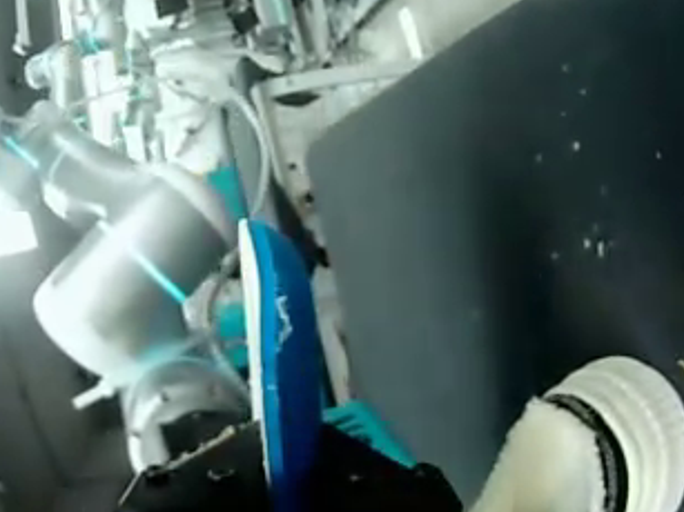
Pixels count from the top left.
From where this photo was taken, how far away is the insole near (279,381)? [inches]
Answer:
3.5 inches.
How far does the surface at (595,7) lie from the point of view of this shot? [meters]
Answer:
0.141 meters.
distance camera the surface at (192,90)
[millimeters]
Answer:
4376 millimeters.
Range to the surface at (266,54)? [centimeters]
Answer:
353.1 centimeters.
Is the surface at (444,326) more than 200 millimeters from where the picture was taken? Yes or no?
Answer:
Yes.
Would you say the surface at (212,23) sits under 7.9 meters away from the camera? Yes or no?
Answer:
Yes.
